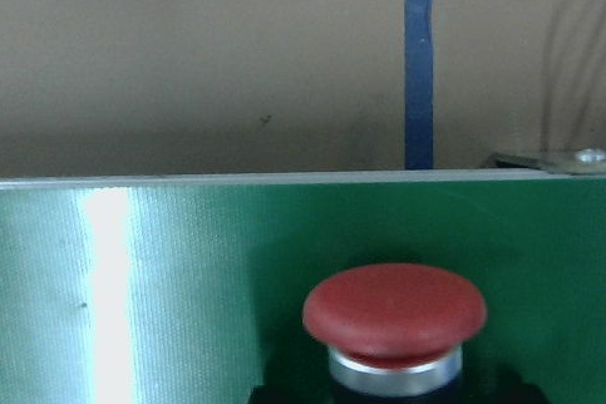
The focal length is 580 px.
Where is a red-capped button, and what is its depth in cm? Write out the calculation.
Location: (393, 316)
Edges: (303, 316), (486, 316)
Apparent span = 486 - 303 = 183 px
Real span ≈ 4.1 cm
Distance from the camera = focal length · real span / apparent span = 580 · 4.1 / 183 = 13.0 cm
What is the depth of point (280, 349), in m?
0.150
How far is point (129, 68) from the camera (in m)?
0.211
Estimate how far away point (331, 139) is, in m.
0.213
